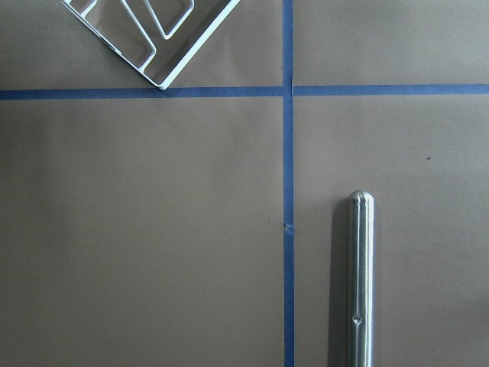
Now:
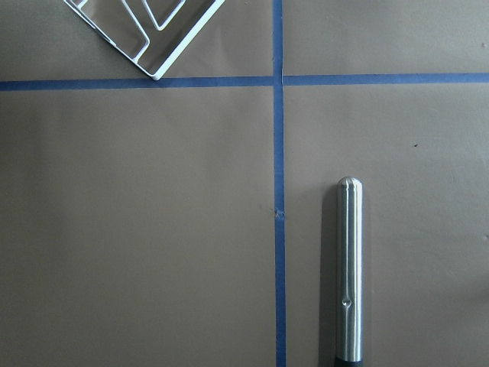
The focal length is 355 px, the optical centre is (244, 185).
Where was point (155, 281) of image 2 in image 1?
[161, 296]
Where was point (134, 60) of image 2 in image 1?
[140, 69]
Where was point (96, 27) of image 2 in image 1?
[101, 35]
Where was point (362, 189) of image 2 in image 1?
[374, 203]
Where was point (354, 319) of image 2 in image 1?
[365, 336]
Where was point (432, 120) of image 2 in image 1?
[445, 132]
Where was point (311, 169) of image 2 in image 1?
[321, 182]
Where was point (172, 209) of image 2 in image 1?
[178, 222]
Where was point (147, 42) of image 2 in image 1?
[154, 51]
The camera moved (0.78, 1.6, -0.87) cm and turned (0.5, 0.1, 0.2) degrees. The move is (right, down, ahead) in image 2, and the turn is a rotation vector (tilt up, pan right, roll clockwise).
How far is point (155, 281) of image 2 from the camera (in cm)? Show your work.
Same point in image 1: (161, 296)
Lens distortion: small
Without the rotation = (161, 296) rotated by (-0.5, -0.1, -0.2) degrees = (161, 300)
Disparity in y = 300 - 281 = 19 px
Pixels from centre = 300 - 185 = 115 px
Depth = (focal length × move down - pixels from centre × move ahead) / disparity = (355 × 1.6 - 115 × (-0.87)) / 19 = (568 - (-100.05)) / 19 = 668.05 / 19 = 35.2 cm
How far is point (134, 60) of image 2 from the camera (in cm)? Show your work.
Same point in image 1: (140, 69)
Lens distortion: small
Without the rotation = (140, 69) rotated by (-0.5, -0.1, -0.2) degrees = (139, 73)
Disparity in y = 73 - 60 = 13 px
Pixels from centre = 73 - 185 = -112 px
Depth = (focal length × move down - pixels from centre × move ahead) / disparity = (355 × 1.6 - (-112) × (-0.87)) / 13 = (568 - 97.44) / 13 = 470.56 / 13 = 36.2 cm
